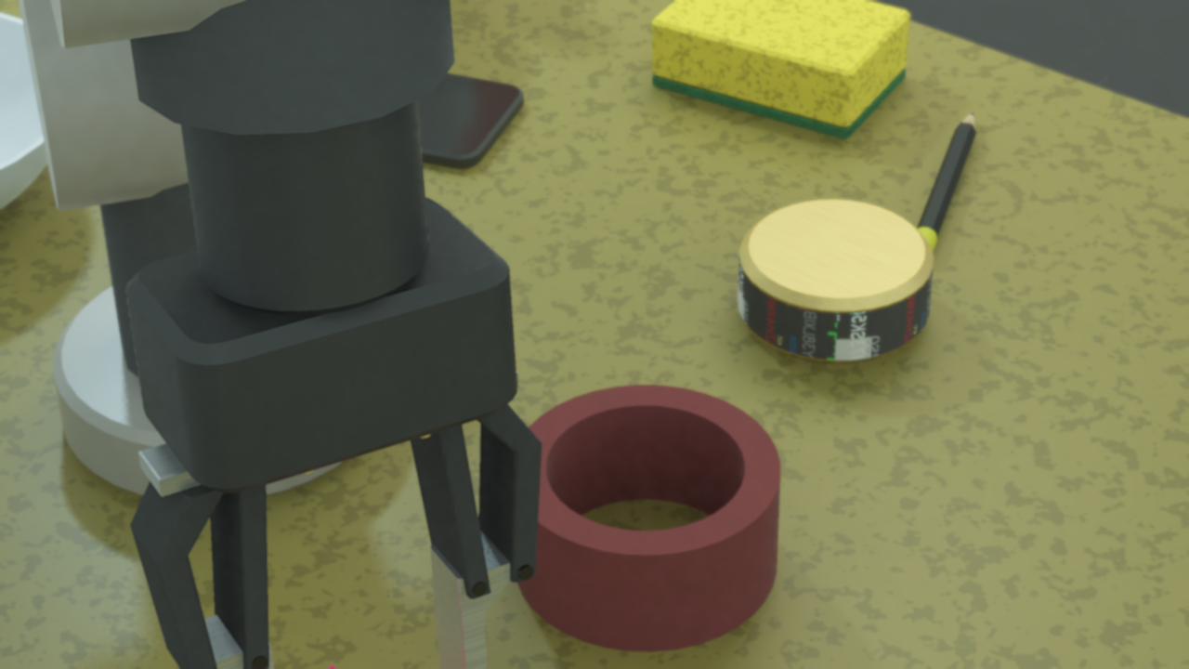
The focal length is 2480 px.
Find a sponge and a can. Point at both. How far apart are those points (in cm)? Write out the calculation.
Sponge: pixel (784, 58), depth ≈ 121.9 cm
Can: pixel (835, 282), depth ≈ 106.6 cm
Difference across the image ≈ 11.4 cm
Depth difference = 121.9 - 106.6 = 15.3 cm
Total distance = √(difference across the image² + depth difference²) = √(11.4² + 15.3²) = 19.1 cm
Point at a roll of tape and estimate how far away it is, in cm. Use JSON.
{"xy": [662, 567], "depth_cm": 90.7}
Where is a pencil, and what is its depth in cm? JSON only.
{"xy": [947, 180], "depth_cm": 117.6}
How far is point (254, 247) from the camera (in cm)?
62.1
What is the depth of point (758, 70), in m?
1.231
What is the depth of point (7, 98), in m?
1.225
